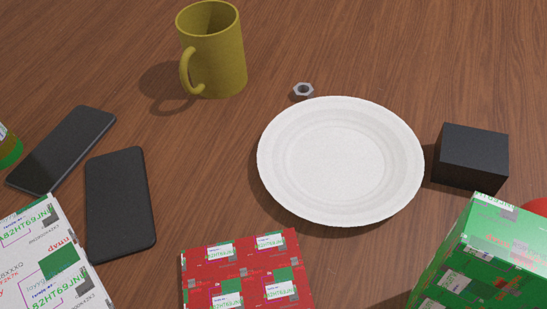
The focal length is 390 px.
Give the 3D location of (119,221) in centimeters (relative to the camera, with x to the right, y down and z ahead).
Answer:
(-17.1, 7.4, 43.3)

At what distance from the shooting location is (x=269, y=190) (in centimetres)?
43.2

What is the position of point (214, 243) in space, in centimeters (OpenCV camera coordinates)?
(-6.3, 9.5, 41.9)

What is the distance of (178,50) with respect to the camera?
63.2 cm

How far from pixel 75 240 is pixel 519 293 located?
402mm

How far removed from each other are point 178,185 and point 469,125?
0.375 m

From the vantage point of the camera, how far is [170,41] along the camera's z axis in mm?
649

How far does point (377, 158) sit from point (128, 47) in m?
0.443

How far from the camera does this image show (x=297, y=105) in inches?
20.14

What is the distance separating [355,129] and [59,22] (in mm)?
569

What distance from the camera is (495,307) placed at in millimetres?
249

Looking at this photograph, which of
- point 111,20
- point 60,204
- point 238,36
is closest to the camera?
point 60,204

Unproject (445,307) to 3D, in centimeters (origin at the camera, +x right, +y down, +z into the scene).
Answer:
(12.5, 11.1, 28.4)

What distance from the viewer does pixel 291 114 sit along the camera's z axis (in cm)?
50.6

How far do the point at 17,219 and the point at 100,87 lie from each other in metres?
0.230

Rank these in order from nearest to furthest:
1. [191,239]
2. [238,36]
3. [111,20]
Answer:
[191,239], [238,36], [111,20]

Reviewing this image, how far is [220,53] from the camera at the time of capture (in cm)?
49.9

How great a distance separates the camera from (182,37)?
489 millimetres

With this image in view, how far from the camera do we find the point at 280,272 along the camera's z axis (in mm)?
385

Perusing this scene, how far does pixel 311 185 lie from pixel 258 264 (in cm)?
11.3

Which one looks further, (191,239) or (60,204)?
(60,204)

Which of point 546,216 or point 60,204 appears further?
point 60,204
